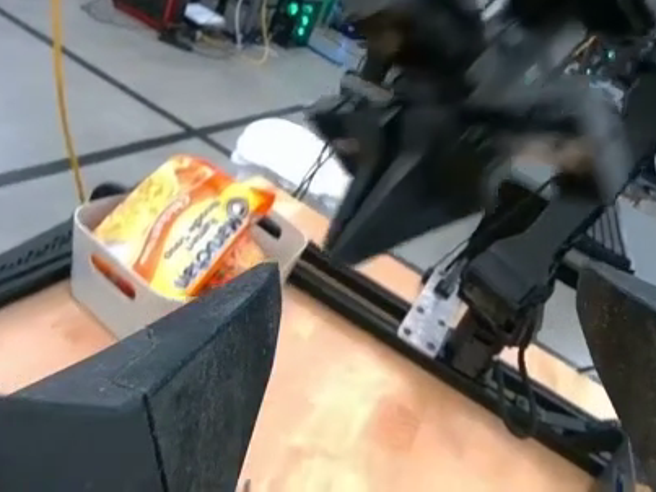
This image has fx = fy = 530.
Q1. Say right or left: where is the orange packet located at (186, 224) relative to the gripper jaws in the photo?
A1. Left

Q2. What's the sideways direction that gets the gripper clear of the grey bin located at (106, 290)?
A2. Right

